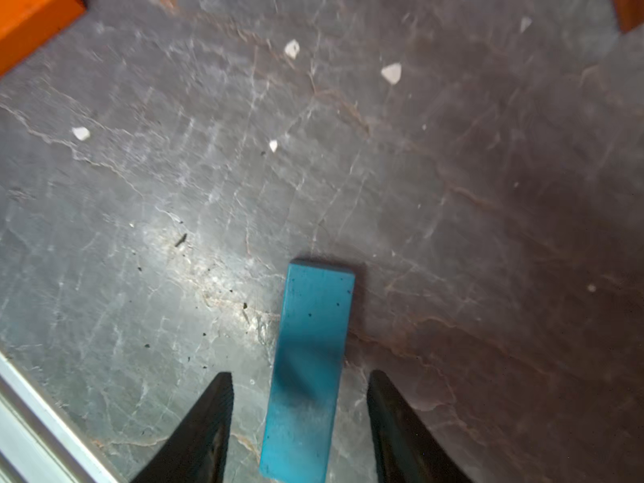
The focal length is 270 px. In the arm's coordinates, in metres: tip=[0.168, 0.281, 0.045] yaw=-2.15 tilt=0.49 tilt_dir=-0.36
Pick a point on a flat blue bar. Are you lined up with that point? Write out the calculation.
Flat blue bar: at (308, 368)
Going straight down, the gripper lands at: (305, 361)
Gap right in the image ≈ 0.002 m
Gap up in the image ≈ -0.003 m
Image right, in the arm's axes = (cos(yaw), sin(yaw)) = (cos(-2.15), sin(-2.15)) = (-0.547, -0.837)
Image up, in the arm's axes = (-sin(yaw), cos(yaw)) = (0.837, -0.547)
Move = gap right * image right + gap up * image up = 0.002 * (-0.547, -0.837) + (-0.003) * (0.837, -0.547) = (-0.004, 0.000) m
Goal = tip + move = (0.168, 0.281) + (-0.004, 0.000) = (0.164, 0.281) m
Length of the move = sqrt((-0.004)^2 + 0.000^2) = 0.004 m
Lined up (within 0.02 m)? 0.004 < 0.02, so yes
